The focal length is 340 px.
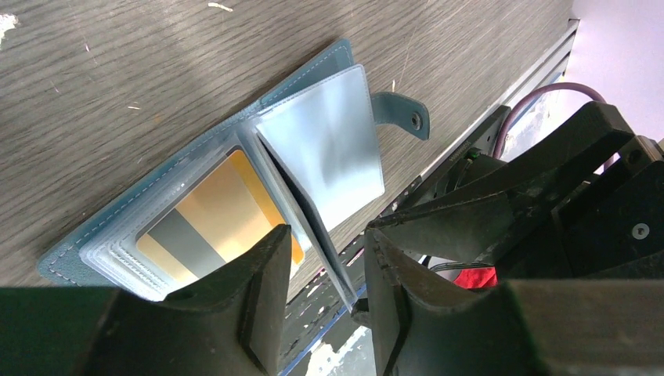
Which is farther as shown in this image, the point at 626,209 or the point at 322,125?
the point at 322,125

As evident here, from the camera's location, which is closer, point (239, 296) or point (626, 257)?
point (239, 296)

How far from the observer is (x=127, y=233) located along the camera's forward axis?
121 mm

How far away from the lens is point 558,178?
0.14 meters

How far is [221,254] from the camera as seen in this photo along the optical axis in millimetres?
162

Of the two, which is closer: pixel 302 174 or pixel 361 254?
pixel 302 174

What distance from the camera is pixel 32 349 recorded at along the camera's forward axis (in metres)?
0.03

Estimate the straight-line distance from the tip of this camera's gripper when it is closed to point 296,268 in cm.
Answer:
7.5

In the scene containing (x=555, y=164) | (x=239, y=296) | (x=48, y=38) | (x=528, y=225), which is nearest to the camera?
(x=239, y=296)

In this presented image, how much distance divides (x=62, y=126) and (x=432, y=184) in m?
0.27

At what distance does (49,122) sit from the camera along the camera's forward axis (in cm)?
10.2

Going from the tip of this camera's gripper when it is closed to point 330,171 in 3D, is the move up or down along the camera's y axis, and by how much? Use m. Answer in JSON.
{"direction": "up", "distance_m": 0.028}

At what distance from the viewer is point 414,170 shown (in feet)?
0.94

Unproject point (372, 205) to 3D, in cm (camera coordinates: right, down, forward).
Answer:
(3.1, 1.2, 25.7)

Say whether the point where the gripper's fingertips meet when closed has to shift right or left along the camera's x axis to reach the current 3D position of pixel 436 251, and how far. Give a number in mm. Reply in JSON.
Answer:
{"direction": "right", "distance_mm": 60}

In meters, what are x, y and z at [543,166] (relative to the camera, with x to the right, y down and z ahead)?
(0.089, -0.010, 0.141)

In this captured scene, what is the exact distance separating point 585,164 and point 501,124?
10.27 inches

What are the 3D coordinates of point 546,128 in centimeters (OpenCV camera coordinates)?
(33.2, -9.5, 51.9)

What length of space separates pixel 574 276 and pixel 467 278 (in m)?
0.36

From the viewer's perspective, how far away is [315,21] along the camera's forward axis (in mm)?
157

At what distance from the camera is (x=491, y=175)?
15.9 centimetres

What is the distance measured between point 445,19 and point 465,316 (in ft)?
0.78

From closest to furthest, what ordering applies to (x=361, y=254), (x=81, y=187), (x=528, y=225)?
(x=81, y=187)
(x=528, y=225)
(x=361, y=254)

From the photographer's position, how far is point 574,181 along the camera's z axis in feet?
0.46

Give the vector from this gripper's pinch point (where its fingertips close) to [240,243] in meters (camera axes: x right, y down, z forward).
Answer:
(-0.043, 0.009, 0.019)

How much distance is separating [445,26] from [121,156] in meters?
0.22

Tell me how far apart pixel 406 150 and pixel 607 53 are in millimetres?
393
